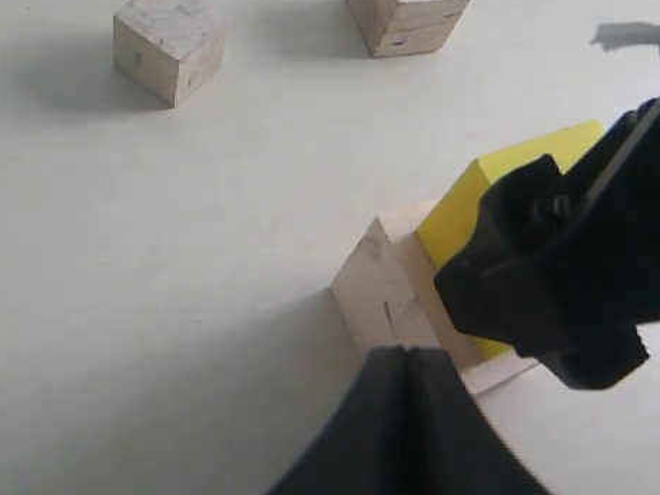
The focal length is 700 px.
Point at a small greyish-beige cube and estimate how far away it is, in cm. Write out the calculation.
Position in the image: (171, 36)
Edge pixels: (124, 7), (212, 75)
Size in the image = sqrt((212 - 124)^2 + (75 - 7)^2) = 111 px
Actual size ≈ 5.6 cm
Distance from the camera = focal length * actual size / size in the image = 700 * 5.6 / 111 = 35.3 cm
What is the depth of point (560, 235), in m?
0.193
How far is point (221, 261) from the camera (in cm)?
34.0
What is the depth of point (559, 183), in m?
0.211
